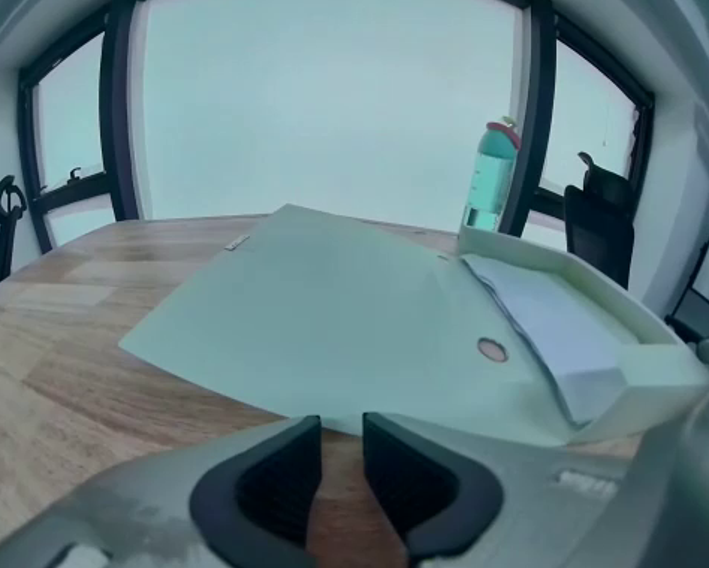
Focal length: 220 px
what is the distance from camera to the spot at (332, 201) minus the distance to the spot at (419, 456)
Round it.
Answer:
0.78 m
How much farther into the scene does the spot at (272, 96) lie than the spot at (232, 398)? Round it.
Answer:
0.54 m
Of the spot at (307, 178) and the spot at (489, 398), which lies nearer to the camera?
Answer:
the spot at (489, 398)
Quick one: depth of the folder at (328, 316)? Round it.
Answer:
0.16 m
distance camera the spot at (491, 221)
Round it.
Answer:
0.41 m
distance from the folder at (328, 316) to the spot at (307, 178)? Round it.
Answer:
0.78 m
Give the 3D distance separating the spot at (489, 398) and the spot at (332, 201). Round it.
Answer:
0.83 m
